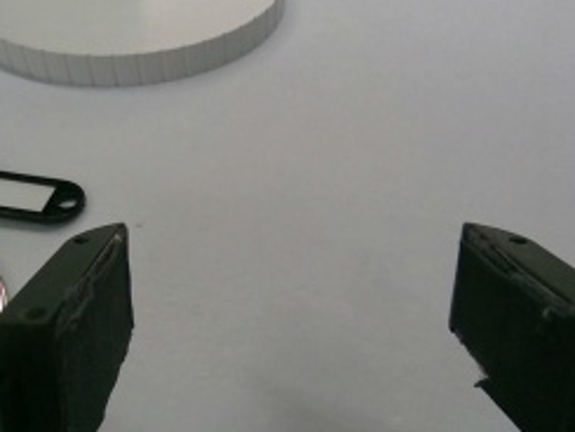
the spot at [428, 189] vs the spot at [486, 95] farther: the spot at [486, 95]
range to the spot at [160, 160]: 0.192 m
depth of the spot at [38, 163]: 0.185 m
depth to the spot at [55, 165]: 0.185 m
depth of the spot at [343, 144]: 0.207 m
